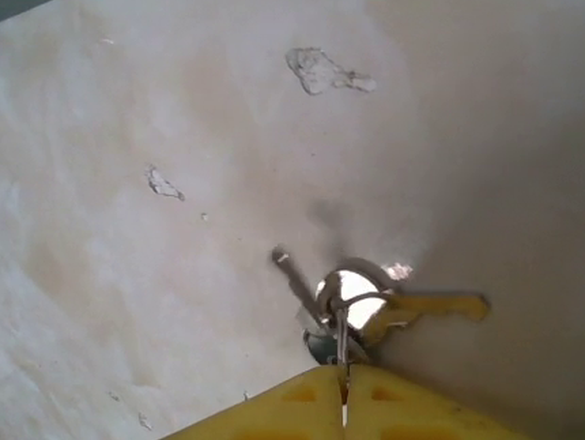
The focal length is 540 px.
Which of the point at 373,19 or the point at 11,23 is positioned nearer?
the point at 373,19

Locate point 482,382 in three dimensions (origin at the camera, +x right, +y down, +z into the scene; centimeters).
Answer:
(2.9, 2.5, 8.1)

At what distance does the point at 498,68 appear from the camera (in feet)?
0.209

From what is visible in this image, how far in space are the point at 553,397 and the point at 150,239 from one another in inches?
3.63

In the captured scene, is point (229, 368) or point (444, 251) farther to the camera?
point (229, 368)

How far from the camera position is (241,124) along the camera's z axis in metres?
0.097

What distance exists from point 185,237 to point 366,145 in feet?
0.179

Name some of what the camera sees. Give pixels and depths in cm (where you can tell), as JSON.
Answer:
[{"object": "small ring", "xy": [357, 285]}, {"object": "key", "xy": [340, 339], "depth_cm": 9.4}]

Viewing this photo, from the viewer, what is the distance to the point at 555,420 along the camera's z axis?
0.243 ft

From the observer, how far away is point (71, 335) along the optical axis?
0.588ft

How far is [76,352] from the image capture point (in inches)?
7.10

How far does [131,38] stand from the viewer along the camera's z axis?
0.363ft

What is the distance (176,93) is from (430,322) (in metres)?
0.065

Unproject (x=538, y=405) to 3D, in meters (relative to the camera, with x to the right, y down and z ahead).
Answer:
(0.036, 0.027, 0.075)

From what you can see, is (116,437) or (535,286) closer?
(535,286)

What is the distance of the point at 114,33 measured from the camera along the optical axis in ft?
0.374

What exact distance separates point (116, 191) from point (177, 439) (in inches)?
3.01

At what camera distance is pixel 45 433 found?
0.747ft
